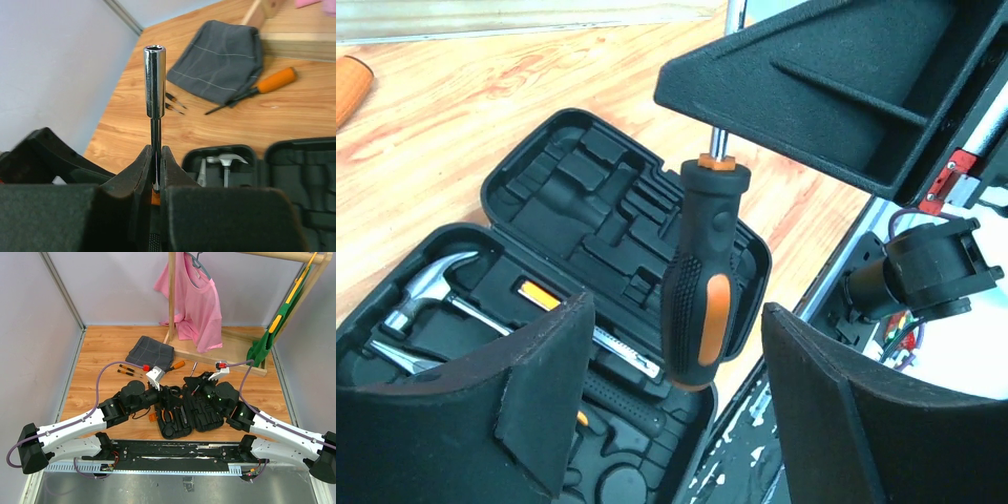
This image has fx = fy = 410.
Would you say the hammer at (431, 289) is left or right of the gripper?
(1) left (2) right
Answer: 1
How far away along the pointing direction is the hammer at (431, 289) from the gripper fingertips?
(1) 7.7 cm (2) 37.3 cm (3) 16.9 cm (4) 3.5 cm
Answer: 1
